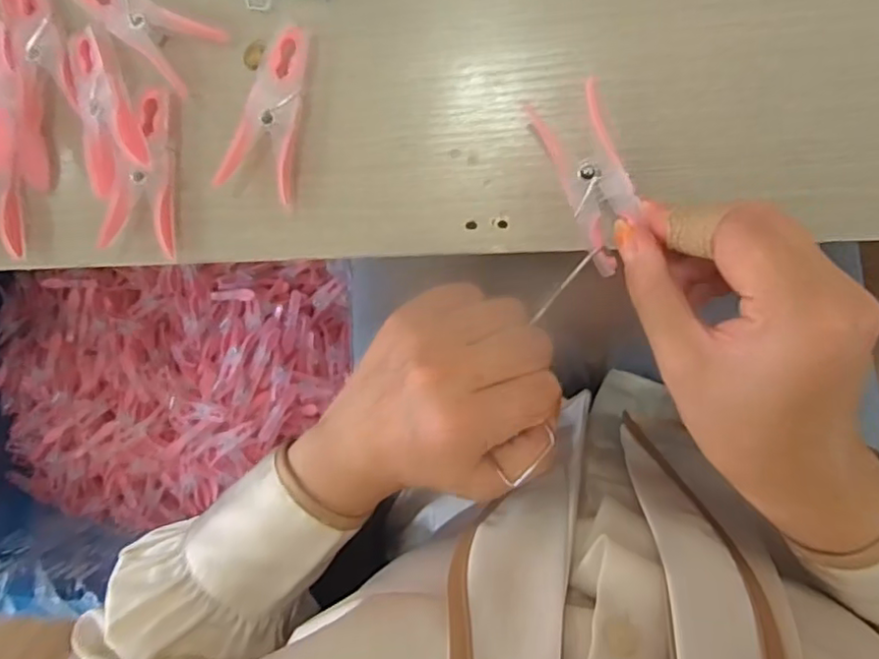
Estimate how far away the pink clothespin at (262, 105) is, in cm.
28.7
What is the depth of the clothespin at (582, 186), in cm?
25.8
